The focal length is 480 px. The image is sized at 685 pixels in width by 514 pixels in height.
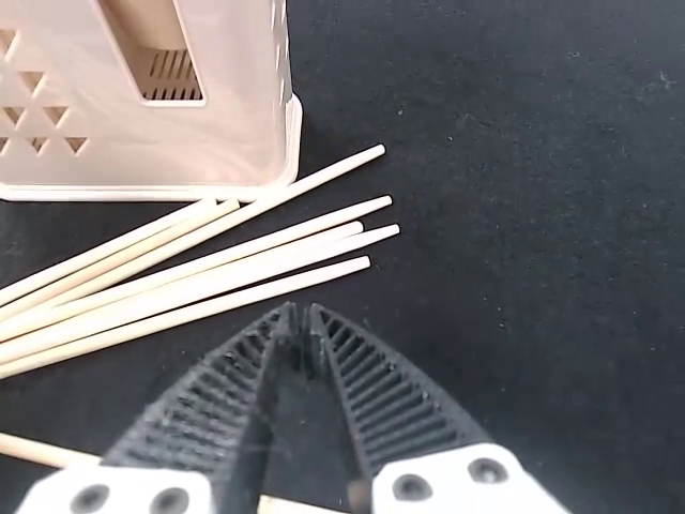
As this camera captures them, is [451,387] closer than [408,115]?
Yes

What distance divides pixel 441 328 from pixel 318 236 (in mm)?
62

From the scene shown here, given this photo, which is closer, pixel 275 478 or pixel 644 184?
pixel 275 478

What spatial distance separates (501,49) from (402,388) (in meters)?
0.221

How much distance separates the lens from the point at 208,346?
183mm

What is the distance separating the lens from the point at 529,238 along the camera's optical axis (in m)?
0.202

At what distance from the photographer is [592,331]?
18.3cm

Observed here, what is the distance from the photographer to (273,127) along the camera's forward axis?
7.34 inches

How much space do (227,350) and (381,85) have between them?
0.181 meters

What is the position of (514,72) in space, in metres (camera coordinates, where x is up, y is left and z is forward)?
(0.091, -0.091, 0.250)

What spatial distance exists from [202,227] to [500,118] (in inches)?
5.86

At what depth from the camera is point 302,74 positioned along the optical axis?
0.253 metres

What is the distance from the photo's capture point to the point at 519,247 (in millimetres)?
200

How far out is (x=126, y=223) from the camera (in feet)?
0.690

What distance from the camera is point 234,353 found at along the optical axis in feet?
0.359

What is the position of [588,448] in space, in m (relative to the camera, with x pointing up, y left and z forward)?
(-0.066, -0.084, 0.163)

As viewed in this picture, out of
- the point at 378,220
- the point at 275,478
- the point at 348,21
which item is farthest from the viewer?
the point at 348,21

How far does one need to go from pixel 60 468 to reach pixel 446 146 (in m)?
0.200

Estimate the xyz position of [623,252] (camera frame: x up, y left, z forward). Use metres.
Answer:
(-0.001, -0.117, 0.198)

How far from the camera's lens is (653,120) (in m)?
0.232

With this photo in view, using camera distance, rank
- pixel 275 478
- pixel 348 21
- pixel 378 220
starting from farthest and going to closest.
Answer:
pixel 348 21 > pixel 378 220 > pixel 275 478

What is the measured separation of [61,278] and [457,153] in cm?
17.9

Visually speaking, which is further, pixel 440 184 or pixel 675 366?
pixel 440 184
